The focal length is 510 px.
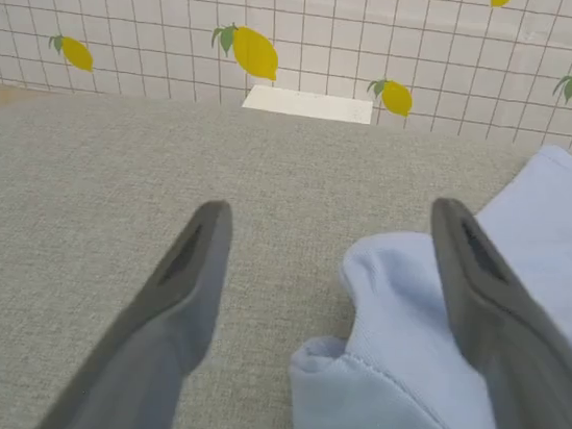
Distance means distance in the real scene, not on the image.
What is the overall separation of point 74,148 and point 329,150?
0.557ft

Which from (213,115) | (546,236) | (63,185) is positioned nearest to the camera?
(546,236)

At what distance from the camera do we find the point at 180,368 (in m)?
0.08

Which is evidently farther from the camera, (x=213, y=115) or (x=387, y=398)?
(x=213, y=115)

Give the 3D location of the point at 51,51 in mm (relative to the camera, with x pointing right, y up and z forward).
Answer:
(-435, 305, 941)

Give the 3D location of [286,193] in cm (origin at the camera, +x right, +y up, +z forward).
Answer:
(0.0, 1.4, 30.0)

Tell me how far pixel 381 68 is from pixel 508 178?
22.35 inches

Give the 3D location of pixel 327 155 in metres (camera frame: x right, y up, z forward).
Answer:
(0.028, 0.041, 0.339)

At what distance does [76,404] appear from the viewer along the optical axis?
65mm

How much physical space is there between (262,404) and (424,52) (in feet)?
2.44

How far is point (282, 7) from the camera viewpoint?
810mm

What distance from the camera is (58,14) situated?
2.918ft

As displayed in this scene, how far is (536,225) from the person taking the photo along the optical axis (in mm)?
277

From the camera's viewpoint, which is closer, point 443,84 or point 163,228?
point 163,228

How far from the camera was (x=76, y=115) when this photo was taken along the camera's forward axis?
1.263 feet

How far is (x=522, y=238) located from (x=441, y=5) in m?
0.61

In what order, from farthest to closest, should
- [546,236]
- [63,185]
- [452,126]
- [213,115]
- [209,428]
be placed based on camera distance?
[452,126] → [213,115] → [63,185] → [546,236] → [209,428]

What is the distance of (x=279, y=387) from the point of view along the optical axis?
0.20 meters

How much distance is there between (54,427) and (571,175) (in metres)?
0.34

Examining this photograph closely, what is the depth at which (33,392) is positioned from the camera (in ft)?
0.66

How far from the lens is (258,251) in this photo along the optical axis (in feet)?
0.85

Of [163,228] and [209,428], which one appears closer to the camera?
[209,428]

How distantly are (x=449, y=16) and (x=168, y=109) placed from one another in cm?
55.9
